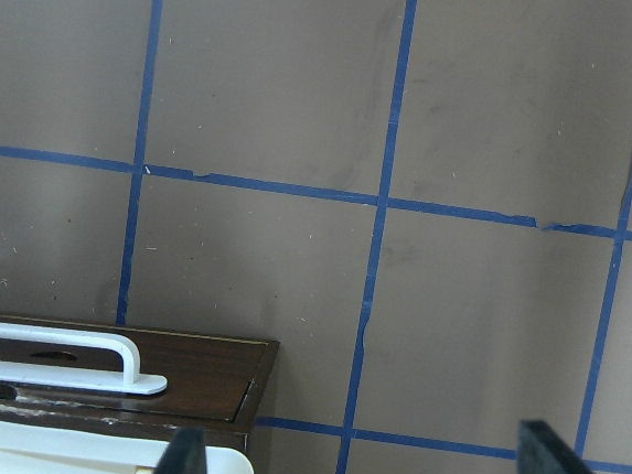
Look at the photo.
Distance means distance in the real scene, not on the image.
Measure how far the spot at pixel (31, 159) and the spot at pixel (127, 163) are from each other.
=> 9.6 centimetres
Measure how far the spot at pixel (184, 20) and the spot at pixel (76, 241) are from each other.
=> 24.3 centimetres
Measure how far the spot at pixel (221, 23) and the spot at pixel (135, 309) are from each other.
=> 29.4 centimetres
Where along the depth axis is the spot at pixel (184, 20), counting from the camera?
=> 49.9 centimetres
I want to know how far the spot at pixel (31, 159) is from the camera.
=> 51.1 centimetres
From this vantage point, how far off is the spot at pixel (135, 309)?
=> 51.8 centimetres
